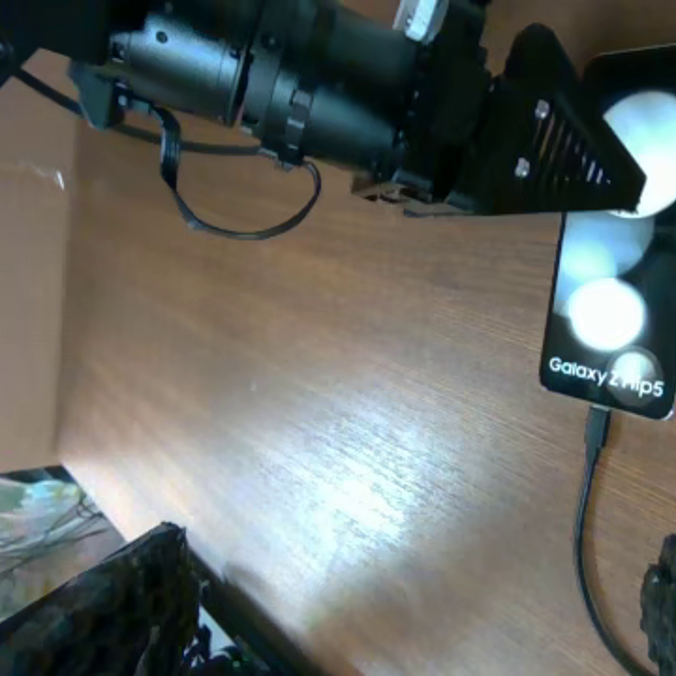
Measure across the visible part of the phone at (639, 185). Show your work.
True size ≈ 16.6 cm
Edge pixels: (602, 404), (664, 47)
Apparent size = √((664 − 602)² + (404 − 47)²) = 362 px
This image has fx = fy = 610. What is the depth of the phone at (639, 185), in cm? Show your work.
Distance = focal length × true size ÷ apparent size = 610 × 16.6 ÷ 362 = 28.0 cm
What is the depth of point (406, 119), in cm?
22.1
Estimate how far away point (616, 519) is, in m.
0.296
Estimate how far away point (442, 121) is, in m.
0.204
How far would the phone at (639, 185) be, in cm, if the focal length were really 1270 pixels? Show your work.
Distance = focal length × true size ÷ apparent size = 1270 × 16.6 ÷ 362 = 58.2 cm
